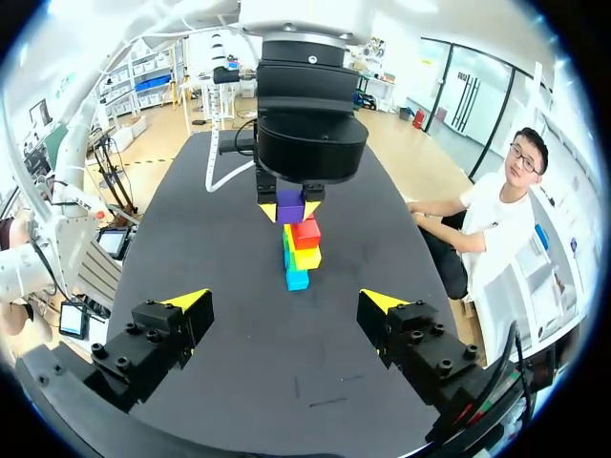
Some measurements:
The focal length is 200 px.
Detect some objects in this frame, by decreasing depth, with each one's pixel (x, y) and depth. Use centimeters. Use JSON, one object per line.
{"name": "red fire extinguisher", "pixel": [419, 116], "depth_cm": 313.7}
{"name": "blue storage bin", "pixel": [160, 80], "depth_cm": 242.6}
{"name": "blue block", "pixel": [296, 281], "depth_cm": 30.8}
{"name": "yellow block", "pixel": [310, 259], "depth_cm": 27.1}
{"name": "red block", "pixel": [305, 234], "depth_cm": 25.7}
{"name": "yellow block", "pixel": [309, 206], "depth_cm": 23.8}
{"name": "yellow block", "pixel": [270, 209], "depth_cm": 23.2}
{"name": "yellow block", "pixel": [184, 301], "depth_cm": 8.1}

